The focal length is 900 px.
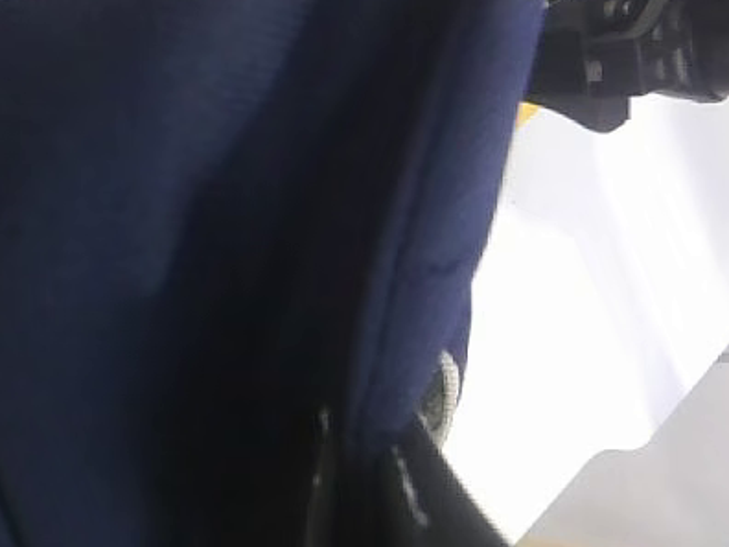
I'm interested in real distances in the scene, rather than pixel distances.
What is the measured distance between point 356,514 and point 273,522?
0.053 ft

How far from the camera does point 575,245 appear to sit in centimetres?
50.2

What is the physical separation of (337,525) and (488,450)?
356 mm

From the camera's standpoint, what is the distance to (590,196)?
51.6 cm

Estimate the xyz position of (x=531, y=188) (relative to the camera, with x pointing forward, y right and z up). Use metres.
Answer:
(0.474, 0.087, 0.044)

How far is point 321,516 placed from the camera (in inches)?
3.57

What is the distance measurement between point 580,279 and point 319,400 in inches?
16.14

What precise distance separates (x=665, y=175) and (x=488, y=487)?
254 mm

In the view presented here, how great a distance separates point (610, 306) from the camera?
52.7 cm

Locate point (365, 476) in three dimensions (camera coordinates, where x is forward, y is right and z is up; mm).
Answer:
(101, 0, -22)

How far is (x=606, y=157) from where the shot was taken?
20.82 inches

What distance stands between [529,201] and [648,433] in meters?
0.178

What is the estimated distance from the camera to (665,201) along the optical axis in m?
0.580

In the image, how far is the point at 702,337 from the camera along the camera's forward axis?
0.610 m

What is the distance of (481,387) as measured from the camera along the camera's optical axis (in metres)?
0.439

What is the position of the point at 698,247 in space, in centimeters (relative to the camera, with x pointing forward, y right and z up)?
(61.3, 22.2, 1.8)

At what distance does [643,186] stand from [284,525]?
1.679ft

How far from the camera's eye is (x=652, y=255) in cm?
56.6
